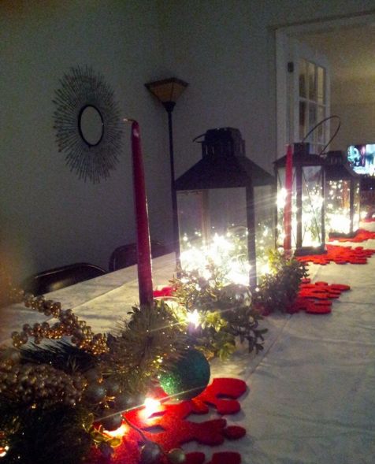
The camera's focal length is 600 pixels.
For a 60 millimeters opening, is the gold bead garland at pixel x=59, y=327 narrow enough? Reply YES or NO.
=> YES
Tell me the width of the black metal lantern at pixel x=226, y=202 in the real world.
=> The span of the black metal lantern at pixel x=226, y=202 from edge to edge is 209 millimeters.
Is the black metal lantern at pixel x=226, y=202 or the tall red candle at pixel x=141, y=220 the nearer one?
=> Of the black metal lantern at pixel x=226, y=202 and the tall red candle at pixel x=141, y=220, the one in front from the camera's view is the tall red candle.
Which is nearer to the camera, would you say: the red foam snowflake at pixel x=317, y=297 or the gold bead garland at pixel x=59, y=327?
=> Out of the red foam snowflake at pixel x=317, y=297 and the gold bead garland at pixel x=59, y=327, closest to the camera is the gold bead garland.
